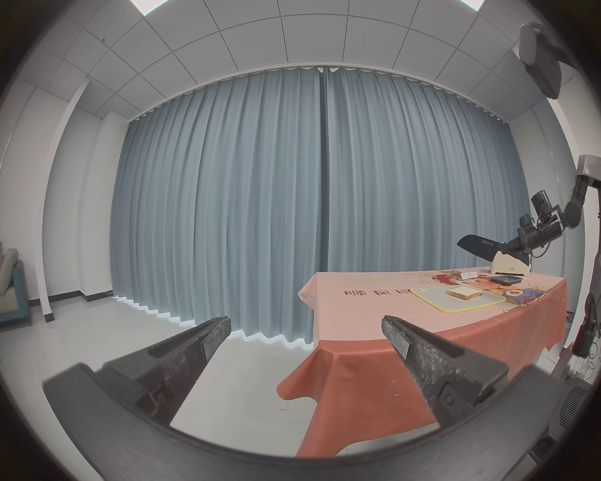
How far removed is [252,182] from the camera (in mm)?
1326

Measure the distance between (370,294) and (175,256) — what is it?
5.673 feet

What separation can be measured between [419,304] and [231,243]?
137.1cm

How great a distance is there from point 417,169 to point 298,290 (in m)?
1.489

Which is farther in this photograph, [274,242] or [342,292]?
[274,242]

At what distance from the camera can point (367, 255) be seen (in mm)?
1286

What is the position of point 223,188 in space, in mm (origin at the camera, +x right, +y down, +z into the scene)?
(-690, -457, 1362)

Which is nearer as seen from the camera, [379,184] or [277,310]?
[379,184]

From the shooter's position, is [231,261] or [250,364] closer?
[250,364]

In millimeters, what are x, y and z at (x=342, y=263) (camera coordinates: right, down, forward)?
(335, 195, 1273)

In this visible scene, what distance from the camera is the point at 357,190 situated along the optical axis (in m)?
1.256

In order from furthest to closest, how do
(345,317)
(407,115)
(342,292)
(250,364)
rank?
(407,115) → (250,364) → (342,292) → (345,317)

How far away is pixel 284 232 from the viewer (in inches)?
51.68

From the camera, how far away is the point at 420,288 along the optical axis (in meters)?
0.444

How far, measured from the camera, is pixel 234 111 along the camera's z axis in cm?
137.0

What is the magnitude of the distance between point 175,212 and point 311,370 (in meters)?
1.802

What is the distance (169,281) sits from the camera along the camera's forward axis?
1.404 metres

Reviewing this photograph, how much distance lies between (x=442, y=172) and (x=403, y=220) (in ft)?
2.312

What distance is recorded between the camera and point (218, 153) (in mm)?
1365

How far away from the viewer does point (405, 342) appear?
2.74 inches

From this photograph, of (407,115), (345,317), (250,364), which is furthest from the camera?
(407,115)

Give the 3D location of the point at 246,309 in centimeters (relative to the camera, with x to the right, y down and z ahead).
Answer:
(-47.6, 62.4, 135.1)

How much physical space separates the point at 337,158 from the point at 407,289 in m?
1.150
